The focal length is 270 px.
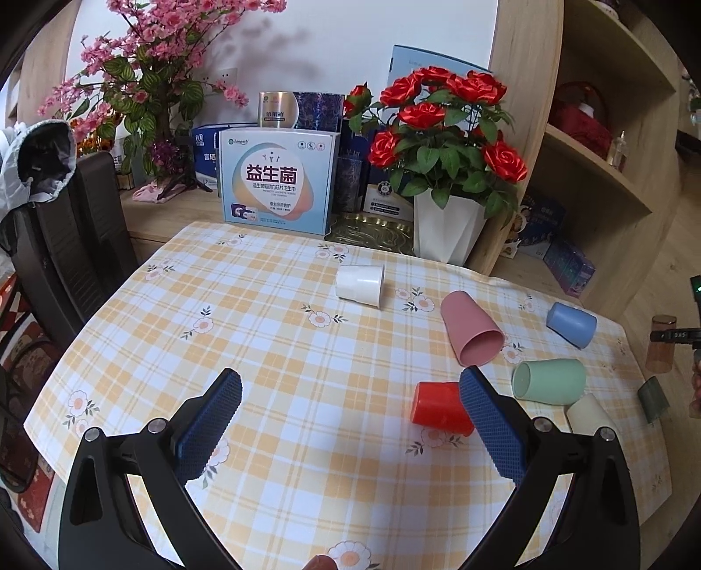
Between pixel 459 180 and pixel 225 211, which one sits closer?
pixel 459 180

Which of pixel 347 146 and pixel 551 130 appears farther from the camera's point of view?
pixel 347 146

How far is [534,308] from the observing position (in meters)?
0.48

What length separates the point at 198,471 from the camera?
0.06 meters

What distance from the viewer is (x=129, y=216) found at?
61.8 cm

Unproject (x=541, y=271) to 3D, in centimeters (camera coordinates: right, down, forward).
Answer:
(59.6, -6.1, 67.8)

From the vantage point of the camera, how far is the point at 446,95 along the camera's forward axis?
11.69 inches

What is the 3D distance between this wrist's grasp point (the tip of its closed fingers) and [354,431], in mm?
171

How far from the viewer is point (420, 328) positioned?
0.39 m

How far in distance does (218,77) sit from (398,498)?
1113mm

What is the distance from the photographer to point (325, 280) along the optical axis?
449 mm

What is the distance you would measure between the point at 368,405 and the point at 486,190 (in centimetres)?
36.8

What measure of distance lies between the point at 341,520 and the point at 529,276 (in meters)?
0.73

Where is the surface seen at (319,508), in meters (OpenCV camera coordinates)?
(-0.027, 0.201, 0.188)

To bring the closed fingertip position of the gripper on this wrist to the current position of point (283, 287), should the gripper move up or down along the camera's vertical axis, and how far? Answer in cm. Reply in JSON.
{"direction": "up", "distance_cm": 4.1}

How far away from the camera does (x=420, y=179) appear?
429 millimetres

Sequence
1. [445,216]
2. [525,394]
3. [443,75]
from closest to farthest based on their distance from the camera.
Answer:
[525,394]
[443,75]
[445,216]

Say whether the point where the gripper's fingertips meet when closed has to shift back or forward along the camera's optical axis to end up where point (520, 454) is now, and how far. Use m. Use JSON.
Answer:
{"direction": "back", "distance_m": 0.073}

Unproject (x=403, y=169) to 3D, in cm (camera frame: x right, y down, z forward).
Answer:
(9.2, -20.4, 41.5)

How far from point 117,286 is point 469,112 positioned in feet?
2.88

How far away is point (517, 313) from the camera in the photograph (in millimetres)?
457

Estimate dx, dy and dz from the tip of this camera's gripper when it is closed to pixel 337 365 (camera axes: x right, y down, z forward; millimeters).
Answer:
(-14, 56, 192)

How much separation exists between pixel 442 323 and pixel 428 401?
0.603 feet

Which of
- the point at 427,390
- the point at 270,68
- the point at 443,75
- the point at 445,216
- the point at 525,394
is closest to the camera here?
the point at 427,390

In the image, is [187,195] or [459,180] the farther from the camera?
[187,195]

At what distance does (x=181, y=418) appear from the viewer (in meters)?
0.07

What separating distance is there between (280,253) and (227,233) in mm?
148
